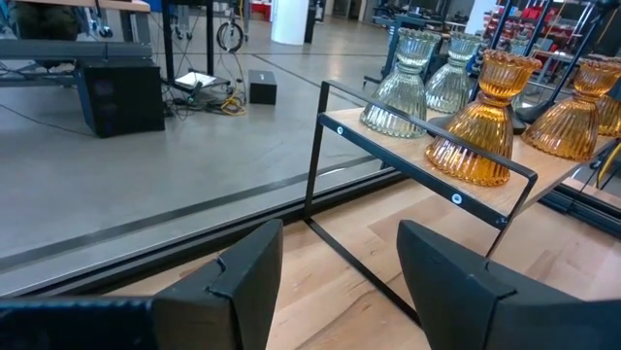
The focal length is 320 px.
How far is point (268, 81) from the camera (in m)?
3.25
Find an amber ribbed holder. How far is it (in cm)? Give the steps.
Location: (561, 134)
Edges: (554, 155), (586, 59)
Size in the image = √((586 − 554)² + (155 − 59)²) = 101 px
Actual size ≈ 9.7 cm
Distance from the camera = focal length × actual size ÷ size in the image = 320 × 9.7 ÷ 101 = 30.7 cm
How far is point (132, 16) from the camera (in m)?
2.42
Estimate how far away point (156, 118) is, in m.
2.35
